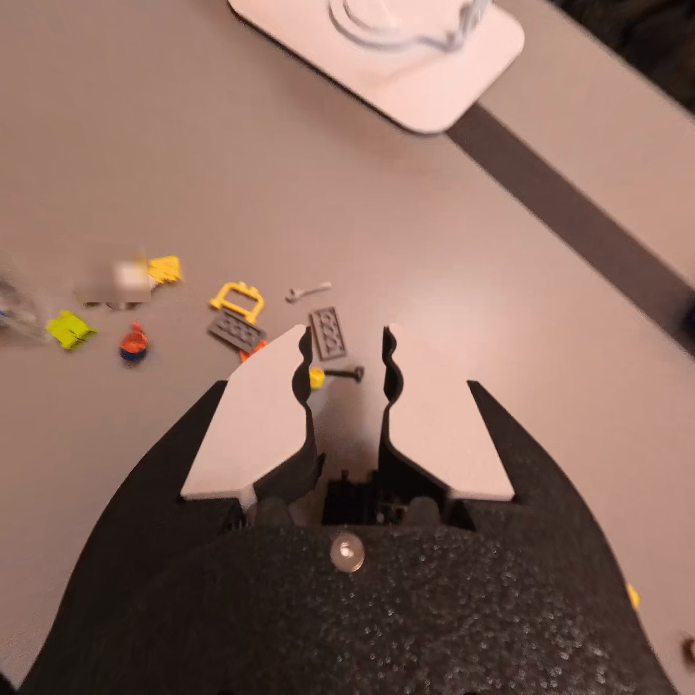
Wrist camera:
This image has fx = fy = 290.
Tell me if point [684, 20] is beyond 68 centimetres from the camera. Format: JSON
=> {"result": true}
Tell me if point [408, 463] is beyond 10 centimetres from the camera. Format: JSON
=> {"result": false}
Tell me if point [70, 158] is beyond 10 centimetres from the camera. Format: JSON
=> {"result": true}
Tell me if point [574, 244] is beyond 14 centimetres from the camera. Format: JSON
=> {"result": true}
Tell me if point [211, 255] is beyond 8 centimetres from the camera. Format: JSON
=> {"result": true}
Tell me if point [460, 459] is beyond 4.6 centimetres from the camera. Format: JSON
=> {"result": true}
